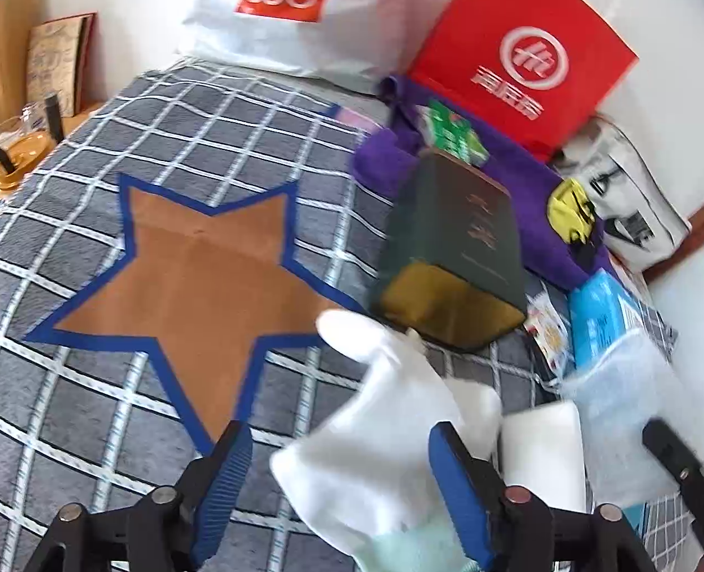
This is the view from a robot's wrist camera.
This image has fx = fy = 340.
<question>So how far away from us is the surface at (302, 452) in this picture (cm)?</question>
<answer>about 12.0 centimeters</answer>
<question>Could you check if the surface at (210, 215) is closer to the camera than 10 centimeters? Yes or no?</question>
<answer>no</answer>
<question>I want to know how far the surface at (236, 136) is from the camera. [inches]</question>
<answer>about 9.8 inches</answer>
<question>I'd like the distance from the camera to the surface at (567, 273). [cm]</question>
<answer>about 29.0 centimeters</answer>
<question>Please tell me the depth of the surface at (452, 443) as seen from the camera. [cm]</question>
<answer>about 9.2 centimeters</answer>
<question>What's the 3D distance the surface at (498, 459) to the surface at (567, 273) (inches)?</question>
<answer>about 8.2 inches</answer>
